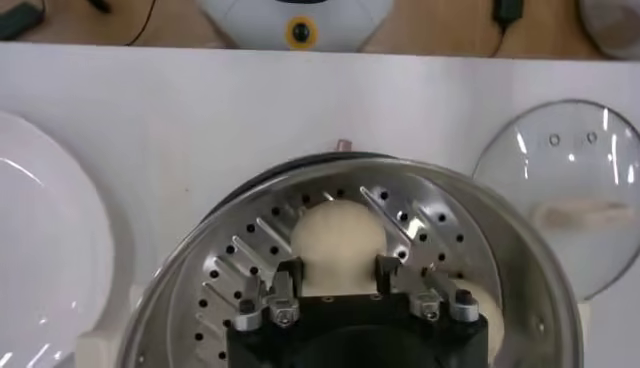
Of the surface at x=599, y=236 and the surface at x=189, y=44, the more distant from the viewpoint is the surface at x=189, y=44.
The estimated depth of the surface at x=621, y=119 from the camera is 466 millimeters.
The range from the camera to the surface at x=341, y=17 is 830 millimeters.
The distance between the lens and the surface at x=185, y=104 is 369 millimeters.
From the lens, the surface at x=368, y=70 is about 396 millimeters away.
